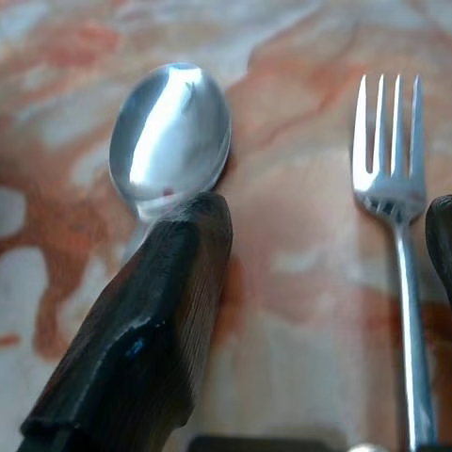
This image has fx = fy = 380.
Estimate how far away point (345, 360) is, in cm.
8.7
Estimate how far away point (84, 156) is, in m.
0.132
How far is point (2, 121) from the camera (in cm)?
15.0
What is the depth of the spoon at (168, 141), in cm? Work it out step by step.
Actual size ≈ 4.8 cm
Edge pixels: (115, 185), (223, 96)
Size in pixels = √((223 - 115)² + (185 - 96)²) = 140 px
Distance from the camera = focal length × actual size / size in pixels = 380 × 4.8 / 140 = 13.0 cm
